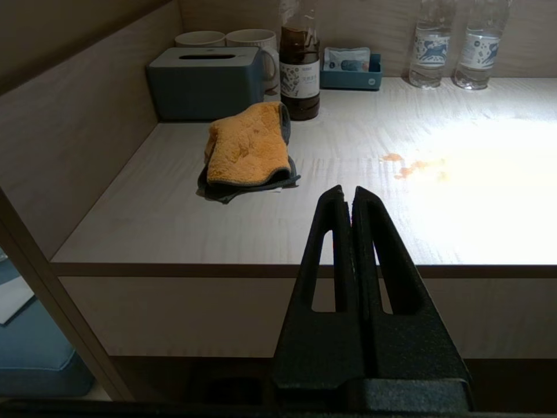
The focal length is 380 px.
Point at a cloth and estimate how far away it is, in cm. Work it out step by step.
Position in the image: (250, 166)
Opposite edges: (234, 116), (254, 190)
Apparent span = √((254 - 234)² + (190 - 116)²) = 77 px
Physical span ≈ 9.8 cm
Depth = focal length × physical span / apparent span = 380 × 9.8 / 77 = 48.4 cm
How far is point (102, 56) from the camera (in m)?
0.452
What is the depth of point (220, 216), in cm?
42.3
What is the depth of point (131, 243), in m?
0.389
